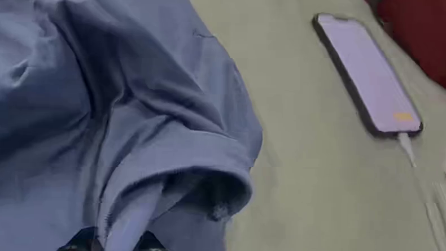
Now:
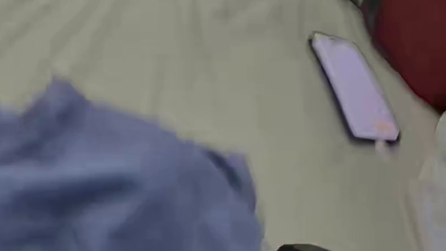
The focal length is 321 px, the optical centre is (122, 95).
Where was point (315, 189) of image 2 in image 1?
[345, 203]
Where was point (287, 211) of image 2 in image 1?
[319, 235]
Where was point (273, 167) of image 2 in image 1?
[298, 182]
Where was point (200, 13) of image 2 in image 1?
out of view
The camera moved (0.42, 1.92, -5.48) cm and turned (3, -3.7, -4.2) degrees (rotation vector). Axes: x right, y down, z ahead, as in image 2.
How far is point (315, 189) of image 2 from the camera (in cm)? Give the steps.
Match in image 1: (345, 203)
Lens distortion: too large to triangulate
Depth ≈ 21.7 cm
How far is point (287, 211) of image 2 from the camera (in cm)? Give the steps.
Match in image 1: (319, 235)
Lens distortion: too large to triangulate
Depth ≈ 20.4 cm
